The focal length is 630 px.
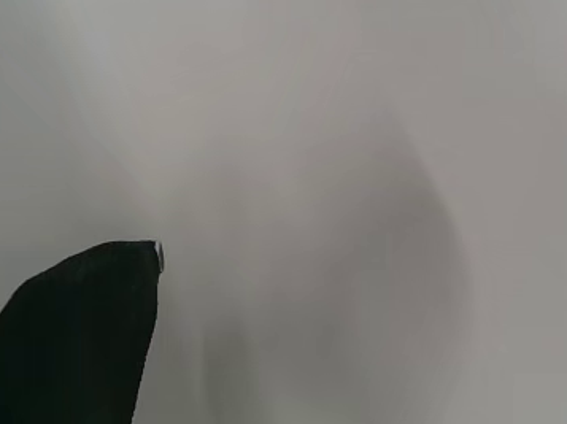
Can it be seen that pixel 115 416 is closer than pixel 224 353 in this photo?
Yes

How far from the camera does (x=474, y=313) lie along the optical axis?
0.12 m

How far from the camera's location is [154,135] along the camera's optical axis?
0.425 feet

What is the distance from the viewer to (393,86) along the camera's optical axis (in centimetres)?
14.6

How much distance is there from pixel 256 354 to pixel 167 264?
0.02 m

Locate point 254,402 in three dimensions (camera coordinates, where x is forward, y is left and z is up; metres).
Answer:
(0.113, 0.005, -0.034)

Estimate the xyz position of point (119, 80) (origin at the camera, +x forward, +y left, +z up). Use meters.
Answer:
(0.133, 0.033, 0.027)

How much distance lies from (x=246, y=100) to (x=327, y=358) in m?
0.06

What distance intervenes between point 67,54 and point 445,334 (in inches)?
3.77

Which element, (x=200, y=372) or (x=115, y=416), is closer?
(x=115, y=416)

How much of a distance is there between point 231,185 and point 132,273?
0.04 metres

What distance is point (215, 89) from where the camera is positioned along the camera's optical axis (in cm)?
13.6

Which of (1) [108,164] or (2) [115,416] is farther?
(1) [108,164]

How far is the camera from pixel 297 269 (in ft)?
0.41

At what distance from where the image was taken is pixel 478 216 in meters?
0.13

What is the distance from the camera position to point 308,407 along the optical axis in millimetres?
114

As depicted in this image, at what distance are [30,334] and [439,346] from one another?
0.258 feet

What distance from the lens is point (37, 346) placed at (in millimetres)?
68

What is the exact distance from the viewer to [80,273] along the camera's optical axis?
0.268ft

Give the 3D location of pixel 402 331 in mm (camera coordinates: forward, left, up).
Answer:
(122, -24, -24)
